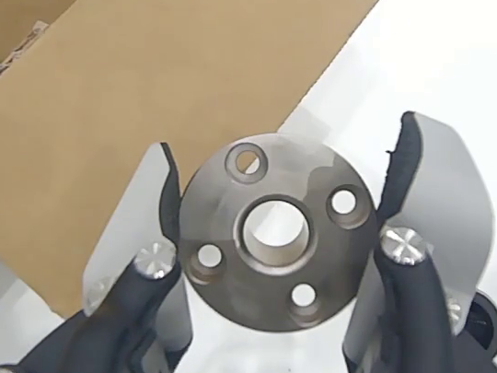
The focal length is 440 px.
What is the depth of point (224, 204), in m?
0.11
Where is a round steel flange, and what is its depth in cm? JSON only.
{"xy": [279, 227], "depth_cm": 34.8}
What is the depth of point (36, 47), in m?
0.21
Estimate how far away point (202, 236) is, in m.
0.11
